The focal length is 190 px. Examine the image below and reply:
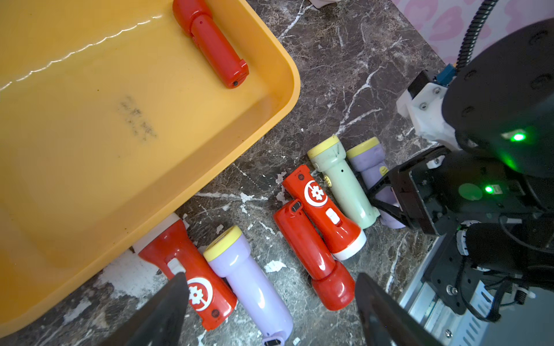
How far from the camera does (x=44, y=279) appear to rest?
0.19 metres

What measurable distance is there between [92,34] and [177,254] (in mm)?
272

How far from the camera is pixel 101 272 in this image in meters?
0.20

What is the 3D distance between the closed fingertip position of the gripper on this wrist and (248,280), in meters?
0.12

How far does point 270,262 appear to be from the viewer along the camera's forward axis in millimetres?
243

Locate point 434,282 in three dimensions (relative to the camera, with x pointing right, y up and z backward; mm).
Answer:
(233, -148, -277)

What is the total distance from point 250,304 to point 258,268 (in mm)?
33

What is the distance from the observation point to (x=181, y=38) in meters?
0.27

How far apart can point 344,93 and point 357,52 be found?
9.2 centimetres

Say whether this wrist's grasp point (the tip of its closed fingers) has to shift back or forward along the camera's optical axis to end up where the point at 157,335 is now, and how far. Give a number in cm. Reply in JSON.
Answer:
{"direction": "back", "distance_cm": 2.7}

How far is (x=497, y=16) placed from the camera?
366 millimetres

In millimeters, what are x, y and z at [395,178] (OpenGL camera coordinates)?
(131, -7, -206)

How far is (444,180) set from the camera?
0.18 m

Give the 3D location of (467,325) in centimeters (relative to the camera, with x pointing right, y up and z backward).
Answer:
(28.2, -20.9, -28.0)

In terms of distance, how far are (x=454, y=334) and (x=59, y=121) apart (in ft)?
1.86

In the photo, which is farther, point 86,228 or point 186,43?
point 186,43

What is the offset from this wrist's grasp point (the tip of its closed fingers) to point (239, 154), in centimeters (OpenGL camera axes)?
(-3.2, 6.6, -9.3)

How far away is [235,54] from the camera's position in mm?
253

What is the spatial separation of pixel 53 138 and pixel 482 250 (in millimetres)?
565

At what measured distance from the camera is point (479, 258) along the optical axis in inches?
11.07

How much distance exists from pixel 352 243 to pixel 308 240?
0.05 metres

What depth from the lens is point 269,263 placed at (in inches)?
9.55

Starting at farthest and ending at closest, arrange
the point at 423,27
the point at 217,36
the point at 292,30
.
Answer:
the point at 423,27, the point at 292,30, the point at 217,36

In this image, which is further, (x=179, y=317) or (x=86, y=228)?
(x=86, y=228)

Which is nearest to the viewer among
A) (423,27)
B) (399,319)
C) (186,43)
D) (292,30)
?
(399,319)

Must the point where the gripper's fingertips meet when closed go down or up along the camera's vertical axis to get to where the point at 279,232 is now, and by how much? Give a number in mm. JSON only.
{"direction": "down", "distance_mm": 24}

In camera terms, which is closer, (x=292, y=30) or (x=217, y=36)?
(x=217, y=36)
